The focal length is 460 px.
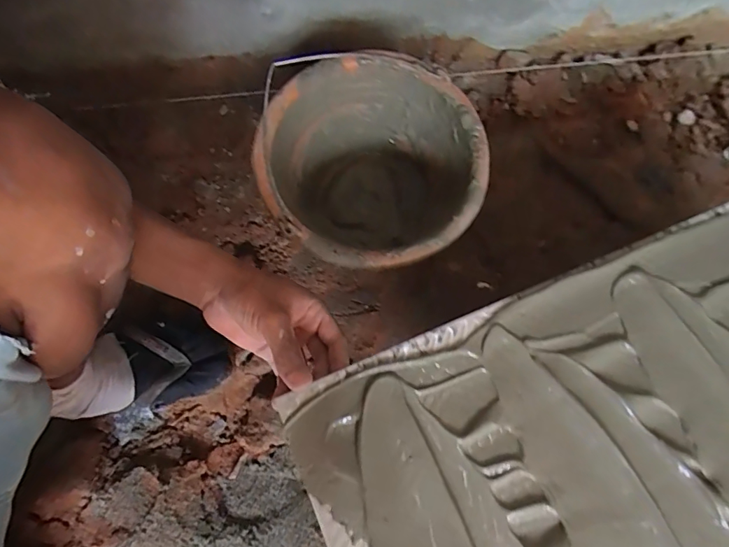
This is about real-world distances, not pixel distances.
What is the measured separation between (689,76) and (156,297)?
859 millimetres

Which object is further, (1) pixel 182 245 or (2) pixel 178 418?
(2) pixel 178 418

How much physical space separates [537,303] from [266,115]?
0.350 m

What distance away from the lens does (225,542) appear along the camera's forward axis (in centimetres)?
53.1

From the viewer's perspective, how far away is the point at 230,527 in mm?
540

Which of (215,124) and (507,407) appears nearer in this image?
(507,407)

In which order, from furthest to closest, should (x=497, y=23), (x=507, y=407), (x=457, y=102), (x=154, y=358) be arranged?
(x=497, y=23), (x=154, y=358), (x=457, y=102), (x=507, y=407)

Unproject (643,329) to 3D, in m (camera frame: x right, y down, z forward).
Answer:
(0.249, 0.050, 0.412)

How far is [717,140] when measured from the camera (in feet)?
2.237

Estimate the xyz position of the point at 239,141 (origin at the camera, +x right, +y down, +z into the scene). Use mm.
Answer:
(-188, -199, 695)

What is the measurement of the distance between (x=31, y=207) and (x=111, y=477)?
0.468 meters

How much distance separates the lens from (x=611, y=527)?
14.12 inches

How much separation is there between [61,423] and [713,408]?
696mm

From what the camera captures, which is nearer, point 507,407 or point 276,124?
point 507,407

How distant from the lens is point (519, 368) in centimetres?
39.9

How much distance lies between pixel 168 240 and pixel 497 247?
43.6cm

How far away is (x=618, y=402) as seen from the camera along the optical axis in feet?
1.275

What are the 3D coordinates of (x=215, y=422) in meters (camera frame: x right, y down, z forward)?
(-0.194, 0.194, 0.600)

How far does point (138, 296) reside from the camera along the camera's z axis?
62.9 cm

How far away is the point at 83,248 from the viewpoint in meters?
0.242

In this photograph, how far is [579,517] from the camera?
360mm

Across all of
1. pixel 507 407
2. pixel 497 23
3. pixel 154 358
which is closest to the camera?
pixel 507 407

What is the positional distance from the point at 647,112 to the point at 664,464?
543 millimetres
